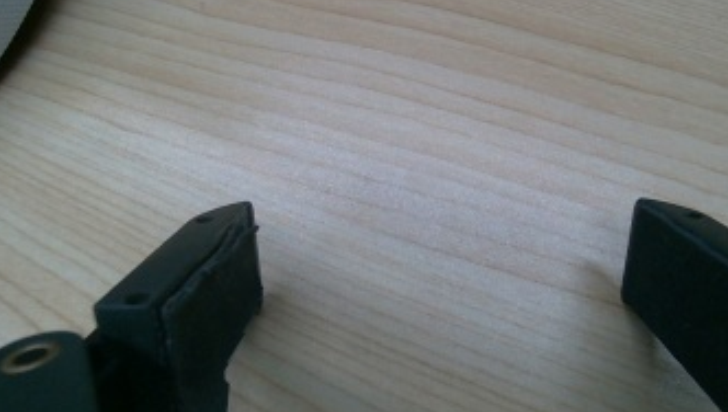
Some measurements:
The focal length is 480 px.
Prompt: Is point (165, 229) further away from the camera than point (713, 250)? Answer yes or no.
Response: yes

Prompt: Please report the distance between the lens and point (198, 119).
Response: 13.0 cm

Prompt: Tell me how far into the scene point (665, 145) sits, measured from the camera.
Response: 11.5 cm

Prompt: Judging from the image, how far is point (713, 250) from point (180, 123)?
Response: 12.1 cm

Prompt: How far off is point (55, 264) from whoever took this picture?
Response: 11.3 cm

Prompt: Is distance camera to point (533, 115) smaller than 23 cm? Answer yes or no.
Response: yes

